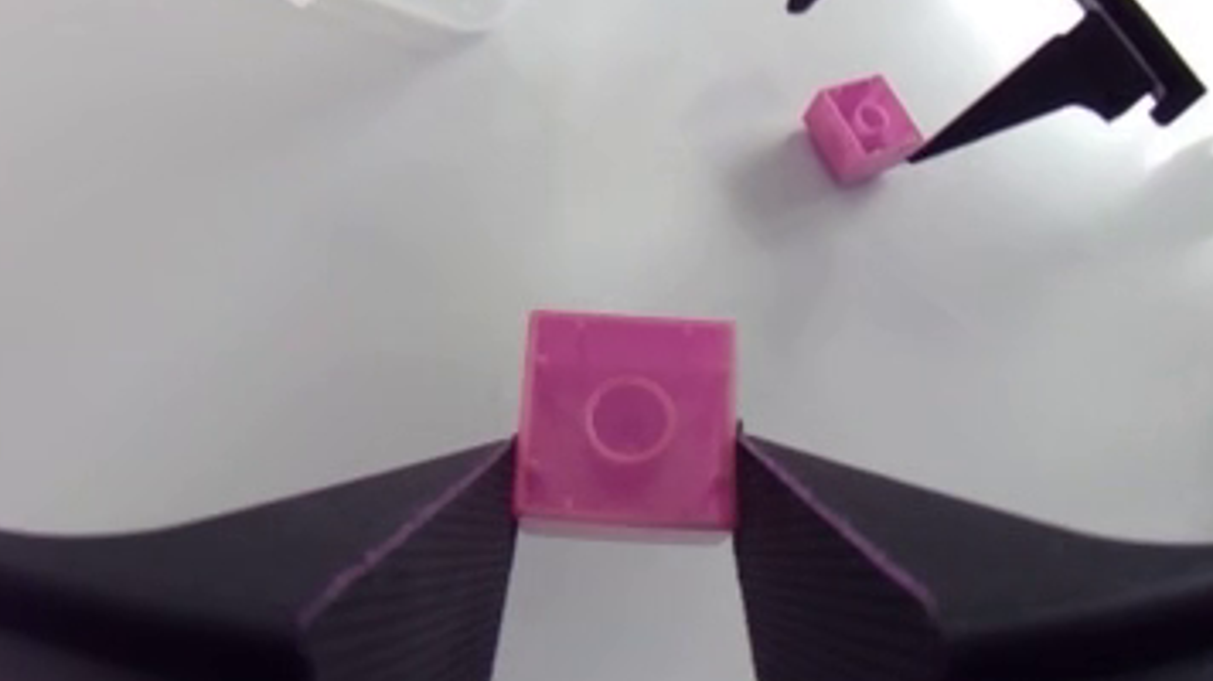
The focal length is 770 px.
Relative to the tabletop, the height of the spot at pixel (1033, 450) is 0.000 metres.
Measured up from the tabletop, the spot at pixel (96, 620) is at 0.169 metres.
